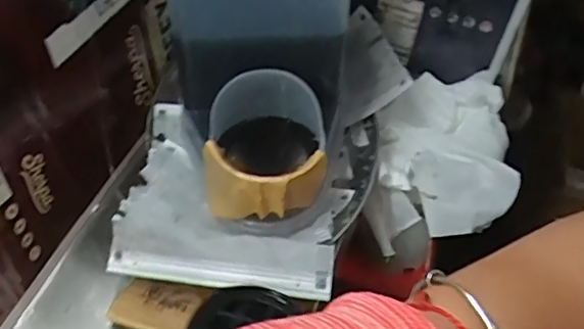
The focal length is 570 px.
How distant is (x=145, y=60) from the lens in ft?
1.830

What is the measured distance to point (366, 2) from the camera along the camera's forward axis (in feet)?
1.922

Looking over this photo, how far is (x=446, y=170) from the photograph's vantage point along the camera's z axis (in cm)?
51.7

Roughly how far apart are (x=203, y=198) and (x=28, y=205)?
0.133 meters

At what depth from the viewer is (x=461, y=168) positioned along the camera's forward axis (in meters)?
0.523

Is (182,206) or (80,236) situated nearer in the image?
(182,206)

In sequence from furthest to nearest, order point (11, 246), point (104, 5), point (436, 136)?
1. point (436, 136)
2. point (104, 5)
3. point (11, 246)

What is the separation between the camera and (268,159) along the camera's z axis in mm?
466

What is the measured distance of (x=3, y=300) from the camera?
427 millimetres

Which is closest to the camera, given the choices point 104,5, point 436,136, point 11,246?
point 11,246

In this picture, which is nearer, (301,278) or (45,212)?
(301,278)

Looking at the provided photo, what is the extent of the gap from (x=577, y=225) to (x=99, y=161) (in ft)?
1.293

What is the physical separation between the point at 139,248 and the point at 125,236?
0.016 m

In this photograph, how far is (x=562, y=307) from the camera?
0.967 ft

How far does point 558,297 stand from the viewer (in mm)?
295

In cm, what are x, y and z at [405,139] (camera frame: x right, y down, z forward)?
(10.8, -2.4, 53.8)

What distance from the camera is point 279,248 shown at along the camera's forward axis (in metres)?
0.416

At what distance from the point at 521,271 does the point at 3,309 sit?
364 mm

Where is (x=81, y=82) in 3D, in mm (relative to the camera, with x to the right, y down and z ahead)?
(-171, -67, 463)

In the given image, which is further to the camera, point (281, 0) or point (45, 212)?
point (45, 212)

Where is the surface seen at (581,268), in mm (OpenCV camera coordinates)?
(148, 53, 291)

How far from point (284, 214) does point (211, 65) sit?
0.419ft

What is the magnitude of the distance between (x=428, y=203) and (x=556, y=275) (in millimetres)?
216
